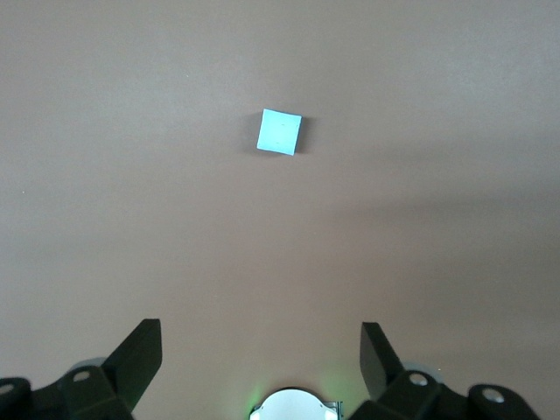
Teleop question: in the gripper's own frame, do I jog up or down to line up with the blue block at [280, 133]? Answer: up
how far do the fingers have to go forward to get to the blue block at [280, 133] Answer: 14.7 inches
